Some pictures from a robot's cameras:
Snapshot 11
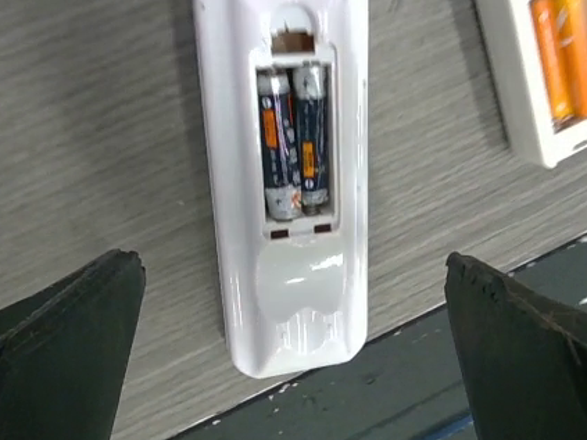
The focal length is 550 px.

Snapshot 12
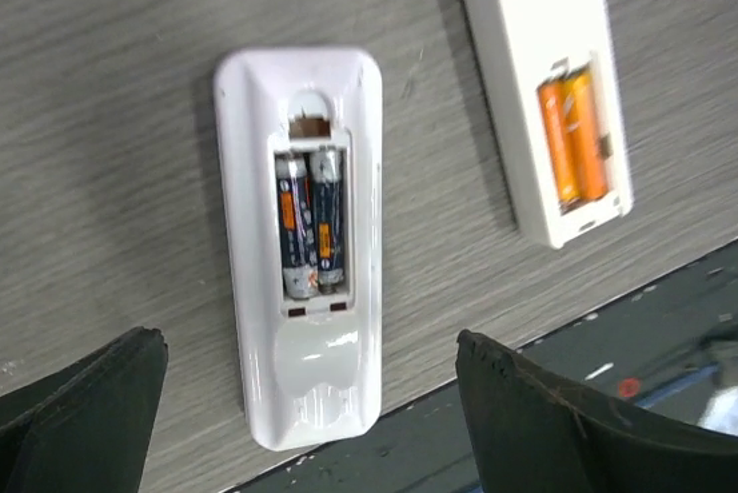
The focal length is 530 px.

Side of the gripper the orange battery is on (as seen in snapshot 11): right
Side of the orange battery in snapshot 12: right.
